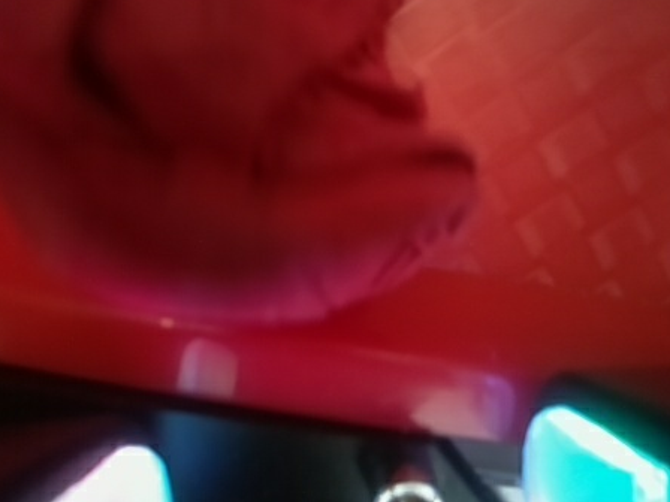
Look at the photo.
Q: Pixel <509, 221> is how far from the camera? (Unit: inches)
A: From the lens, pixel <509, 221> is about 2.7in away.
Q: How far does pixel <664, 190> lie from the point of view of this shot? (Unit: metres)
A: The camera sees pixel <664, 190> at a depth of 0.068m.
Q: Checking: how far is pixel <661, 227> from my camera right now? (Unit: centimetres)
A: Seen from the camera, pixel <661, 227> lies at a depth of 7.0cm.
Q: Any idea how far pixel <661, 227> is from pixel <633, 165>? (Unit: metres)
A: The estimated distance from pixel <633, 165> to pixel <661, 227> is 0.011m.
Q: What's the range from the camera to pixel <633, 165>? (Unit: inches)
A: From the lens, pixel <633, 165> is about 2.7in away.
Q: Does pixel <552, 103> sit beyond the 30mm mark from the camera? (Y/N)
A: Y.
